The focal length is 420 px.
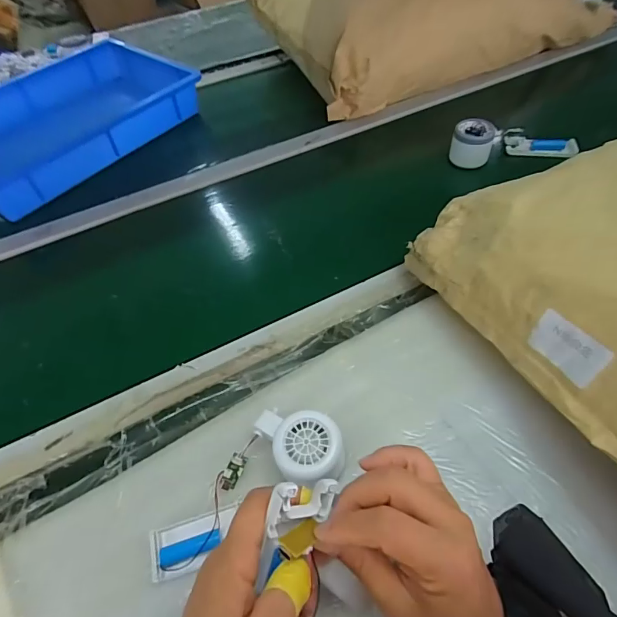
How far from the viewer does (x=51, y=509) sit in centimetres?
37.3

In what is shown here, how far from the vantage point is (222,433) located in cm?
40.3

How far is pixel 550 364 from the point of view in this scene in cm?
35.4

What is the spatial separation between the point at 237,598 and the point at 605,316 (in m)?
0.32

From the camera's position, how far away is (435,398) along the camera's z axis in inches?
15.90

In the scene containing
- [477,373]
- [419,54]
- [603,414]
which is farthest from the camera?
[419,54]

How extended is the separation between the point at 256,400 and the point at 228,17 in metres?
1.15

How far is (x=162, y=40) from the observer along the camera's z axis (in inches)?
41.22

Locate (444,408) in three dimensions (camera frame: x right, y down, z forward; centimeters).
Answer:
(13.0, 9.6, 39.9)

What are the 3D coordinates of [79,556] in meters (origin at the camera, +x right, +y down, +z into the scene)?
(-0.188, 0.204, 0.342)

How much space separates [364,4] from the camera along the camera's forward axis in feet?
2.17

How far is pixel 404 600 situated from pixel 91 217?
0.63 metres

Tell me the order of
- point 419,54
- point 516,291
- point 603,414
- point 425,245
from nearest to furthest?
point 603,414 < point 516,291 < point 425,245 < point 419,54

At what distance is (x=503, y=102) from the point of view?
2.764 feet

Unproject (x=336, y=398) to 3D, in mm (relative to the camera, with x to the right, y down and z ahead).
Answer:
(28, 88, 409)

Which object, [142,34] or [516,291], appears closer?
[516,291]

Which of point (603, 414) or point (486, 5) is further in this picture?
point (486, 5)

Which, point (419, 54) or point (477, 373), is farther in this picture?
point (419, 54)

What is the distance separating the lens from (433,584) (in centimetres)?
21.6

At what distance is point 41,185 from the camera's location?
63.6cm

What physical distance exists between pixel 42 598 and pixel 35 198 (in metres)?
0.55

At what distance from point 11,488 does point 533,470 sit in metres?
0.47

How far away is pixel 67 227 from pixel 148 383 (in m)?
0.33
